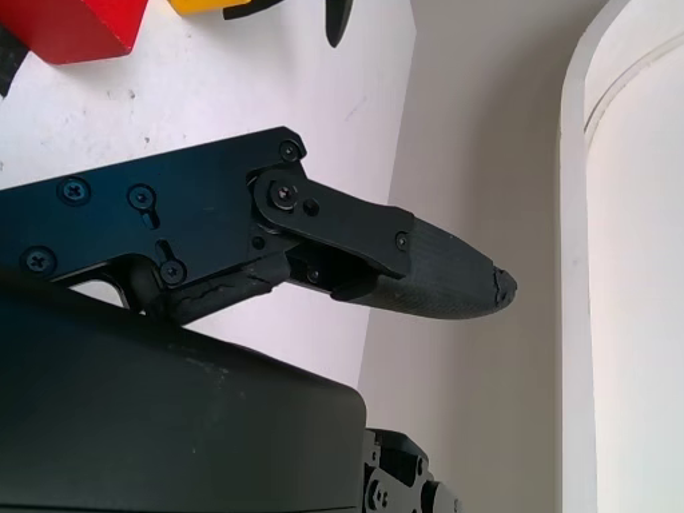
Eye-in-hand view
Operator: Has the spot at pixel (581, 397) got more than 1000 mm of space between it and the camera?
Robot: No.
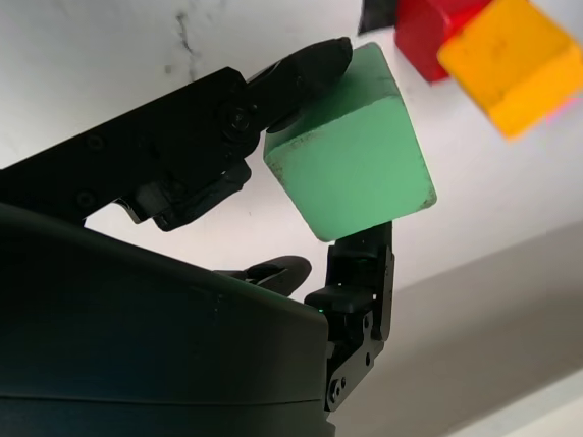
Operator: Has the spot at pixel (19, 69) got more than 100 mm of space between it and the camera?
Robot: Yes.
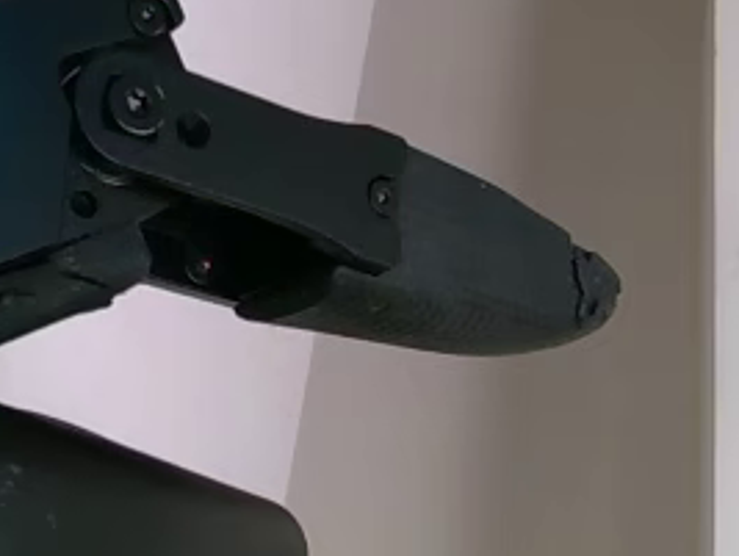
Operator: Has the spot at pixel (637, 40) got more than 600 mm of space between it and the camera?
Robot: Yes.
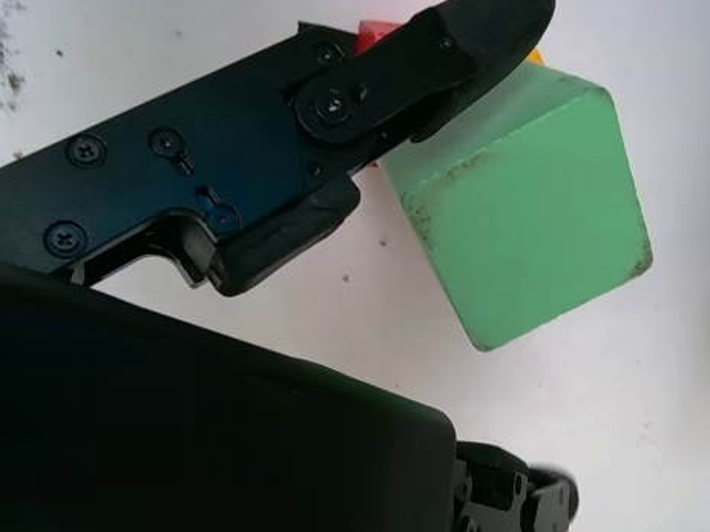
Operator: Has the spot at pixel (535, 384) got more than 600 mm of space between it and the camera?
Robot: No.
